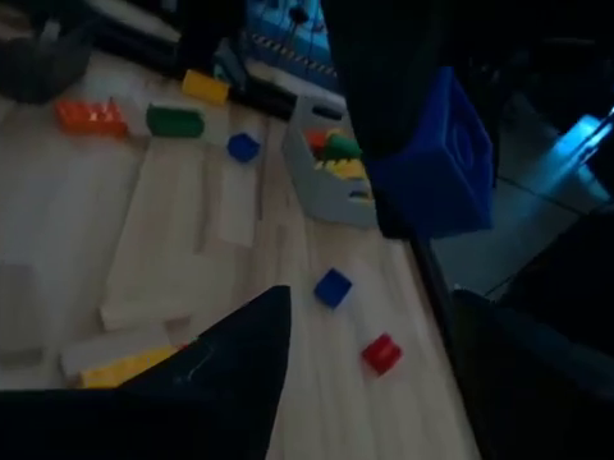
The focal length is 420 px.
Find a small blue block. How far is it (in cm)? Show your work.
Position in the image: (333, 288)
Endpoints: (322, 302), (342, 275)
Apparent size = sqrt((342 - 322)^2 + (302 - 275)^2) = 34 px
True size ≈ 3.7 cm
Distance = focal length * true size / apparent size = 420 * 3.7 / 34 = 45.7 cm
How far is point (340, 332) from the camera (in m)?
0.457
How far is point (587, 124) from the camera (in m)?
4.047
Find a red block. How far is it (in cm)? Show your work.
Position in the image: (380, 353)
Endpoints: (369, 365), (394, 344)
Apparent size = sqrt((394 - 369)^2 + (365 - 344)^2) = 33 px
True size ≈ 3.6 cm
Distance = focal length * true size / apparent size = 420 * 3.6 / 33 = 45.8 cm
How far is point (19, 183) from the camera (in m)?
0.385
